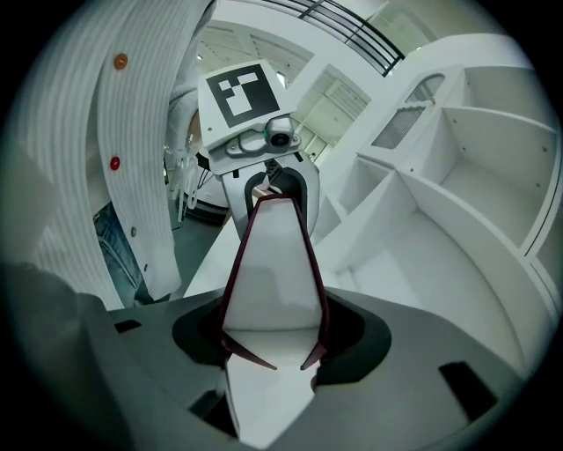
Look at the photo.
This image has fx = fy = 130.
1. Which object has the greater depth, the point at (269, 263) or the surface at (336, 158)?
surface at (336, 158)
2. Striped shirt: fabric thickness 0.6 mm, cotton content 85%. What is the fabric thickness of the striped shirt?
0.6 mm
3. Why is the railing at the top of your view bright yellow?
It isn't yellow; it's dark.
4. Depth to the surface at (268, 248), please. Give it in cm. Leave out the unit.
11.0
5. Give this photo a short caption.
Gripper view beside empty white shelves
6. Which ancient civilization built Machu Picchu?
The Inca
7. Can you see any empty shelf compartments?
Yes, there are empty white shelf compartments on the right.
